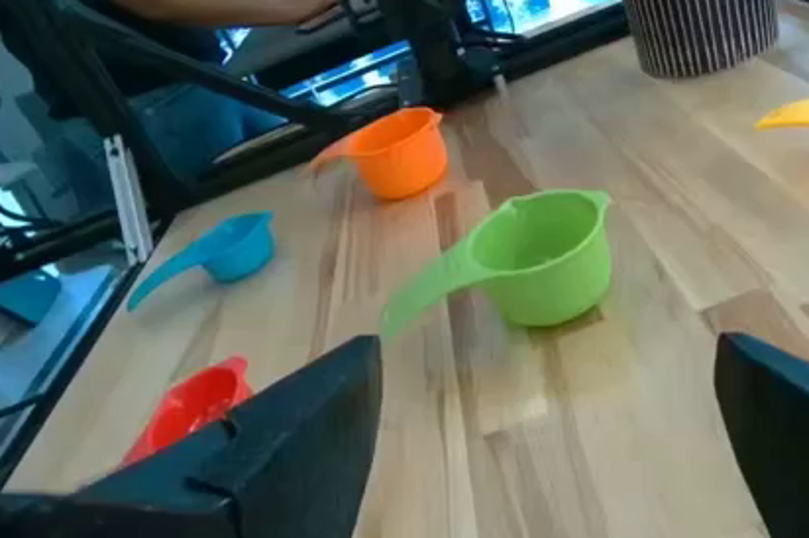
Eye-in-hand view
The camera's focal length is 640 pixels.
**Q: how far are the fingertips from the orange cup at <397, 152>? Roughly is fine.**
approximately 44 centimetres

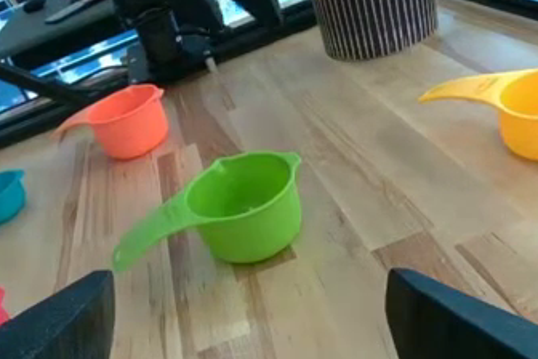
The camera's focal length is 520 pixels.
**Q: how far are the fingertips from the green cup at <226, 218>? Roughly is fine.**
approximately 22 centimetres

